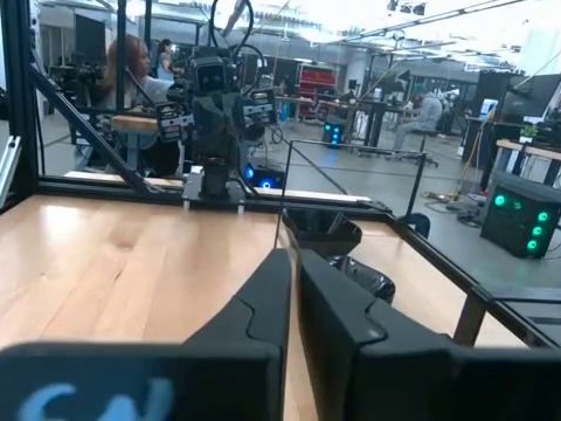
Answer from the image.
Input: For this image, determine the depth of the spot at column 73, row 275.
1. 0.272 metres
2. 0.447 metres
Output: 2
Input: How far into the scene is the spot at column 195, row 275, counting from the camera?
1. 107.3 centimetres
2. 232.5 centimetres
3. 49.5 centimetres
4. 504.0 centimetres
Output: 3
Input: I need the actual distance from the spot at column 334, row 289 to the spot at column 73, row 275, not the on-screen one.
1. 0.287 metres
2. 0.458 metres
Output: 2
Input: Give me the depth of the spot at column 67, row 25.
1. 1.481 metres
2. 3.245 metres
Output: 2
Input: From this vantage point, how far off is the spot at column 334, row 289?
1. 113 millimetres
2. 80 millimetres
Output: 2
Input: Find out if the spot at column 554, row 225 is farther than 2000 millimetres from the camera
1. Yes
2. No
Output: 1
